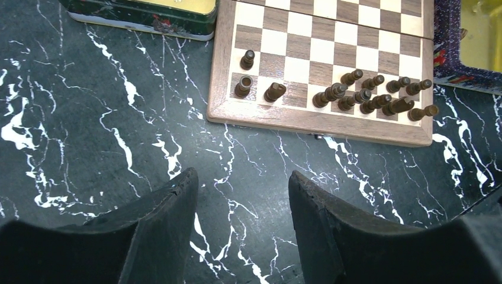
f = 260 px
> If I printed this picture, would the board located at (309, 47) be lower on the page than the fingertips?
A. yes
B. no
B.
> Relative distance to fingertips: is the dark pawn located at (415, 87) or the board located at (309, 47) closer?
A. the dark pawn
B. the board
B.
